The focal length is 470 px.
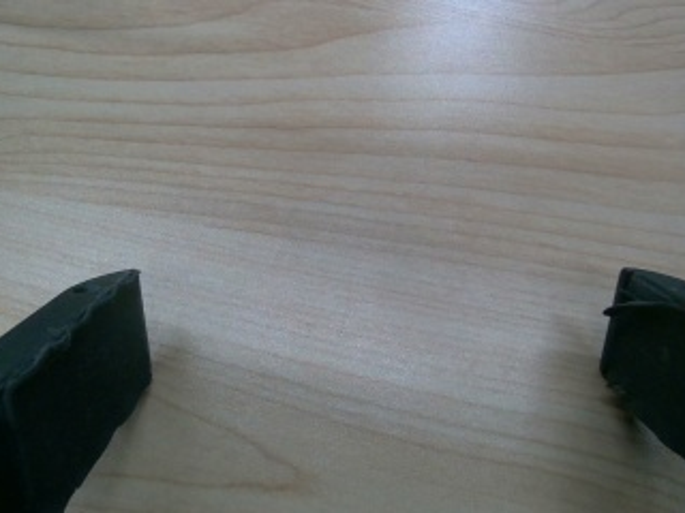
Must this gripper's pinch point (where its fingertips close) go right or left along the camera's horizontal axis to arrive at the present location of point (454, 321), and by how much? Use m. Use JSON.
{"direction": "right", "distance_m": 0.018}

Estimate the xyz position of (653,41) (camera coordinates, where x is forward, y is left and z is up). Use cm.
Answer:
(15.0, -10.0, 6.9)

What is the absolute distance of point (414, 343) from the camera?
103mm

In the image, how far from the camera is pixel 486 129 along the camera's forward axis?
0.132 metres

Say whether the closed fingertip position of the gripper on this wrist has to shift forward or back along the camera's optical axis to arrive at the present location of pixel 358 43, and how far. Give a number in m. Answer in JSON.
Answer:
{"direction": "forward", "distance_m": 0.035}

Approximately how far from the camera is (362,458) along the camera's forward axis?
0.091 metres

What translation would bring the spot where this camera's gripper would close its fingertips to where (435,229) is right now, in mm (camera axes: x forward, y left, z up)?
(4, -16, 15)

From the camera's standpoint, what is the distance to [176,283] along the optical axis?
108 millimetres

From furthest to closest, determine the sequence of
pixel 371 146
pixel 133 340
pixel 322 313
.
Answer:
pixel 371 146 → pixel 322 313 → pixel 133 340

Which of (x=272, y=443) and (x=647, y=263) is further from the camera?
(x=647, y=263)

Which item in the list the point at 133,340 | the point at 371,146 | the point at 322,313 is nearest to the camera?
the point at 133,340

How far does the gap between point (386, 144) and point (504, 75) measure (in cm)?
4.6

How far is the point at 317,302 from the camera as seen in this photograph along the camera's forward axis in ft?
0.350

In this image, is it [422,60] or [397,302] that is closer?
[397,302]

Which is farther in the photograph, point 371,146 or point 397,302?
point 371,146

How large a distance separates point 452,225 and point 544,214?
0.024 metres

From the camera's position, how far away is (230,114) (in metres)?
0.133

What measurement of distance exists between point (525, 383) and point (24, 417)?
89 millimetres

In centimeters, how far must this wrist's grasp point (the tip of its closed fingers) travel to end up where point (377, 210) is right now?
2.1

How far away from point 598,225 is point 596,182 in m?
0.014

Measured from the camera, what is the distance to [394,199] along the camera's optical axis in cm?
12.0

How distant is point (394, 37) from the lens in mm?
149

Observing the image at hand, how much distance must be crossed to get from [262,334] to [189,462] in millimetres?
29

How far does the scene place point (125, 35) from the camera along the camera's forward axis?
0.147m

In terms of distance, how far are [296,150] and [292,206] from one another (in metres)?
0.018

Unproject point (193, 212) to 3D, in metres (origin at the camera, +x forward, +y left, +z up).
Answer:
(0.117, 0.038, 0.011)

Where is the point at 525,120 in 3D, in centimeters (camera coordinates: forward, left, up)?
(13.4, -5.2, 3.9)
